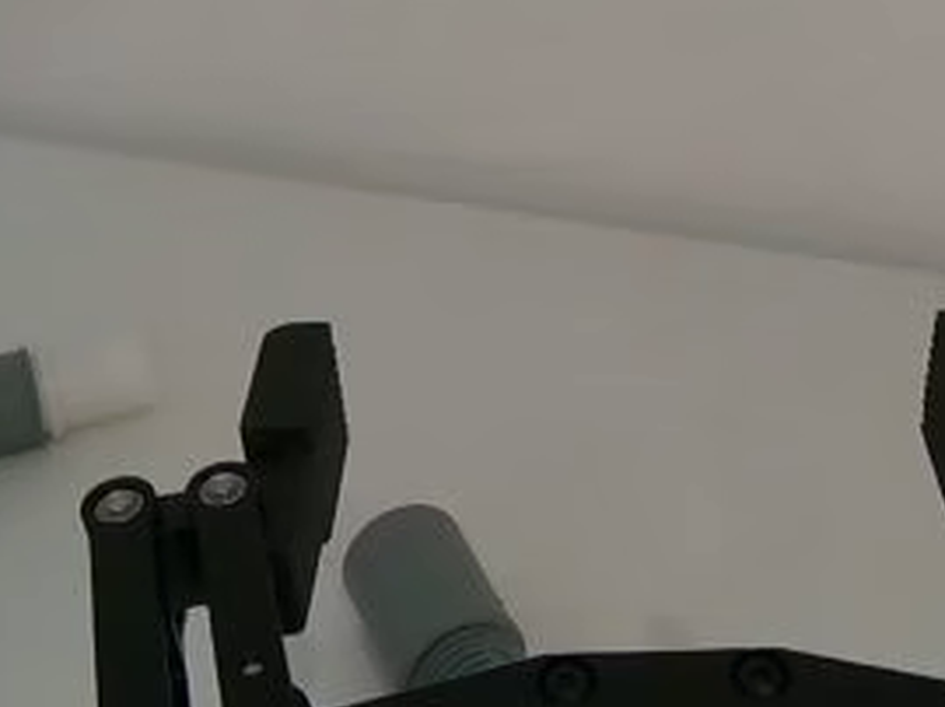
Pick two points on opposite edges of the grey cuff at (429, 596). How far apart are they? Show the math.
Physical span ≈ 2.7 cm
Edges: (362, 630), (484, 569)
Span in the image = √((484 - 362)² + (630 - 569)²) = 136 px
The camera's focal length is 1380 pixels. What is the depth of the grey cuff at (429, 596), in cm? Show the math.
Distance = focal length × physical span / span in the image = 1380 × 2.7 / 136 = 27.4 cm
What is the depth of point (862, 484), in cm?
36.2
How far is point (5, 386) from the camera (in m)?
0.342
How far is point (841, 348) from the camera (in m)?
0.417
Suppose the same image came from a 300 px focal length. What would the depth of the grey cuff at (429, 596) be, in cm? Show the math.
Distance = focal length × physical span / span in the image = 300 × 2.7 / 136 = 6.0 cm
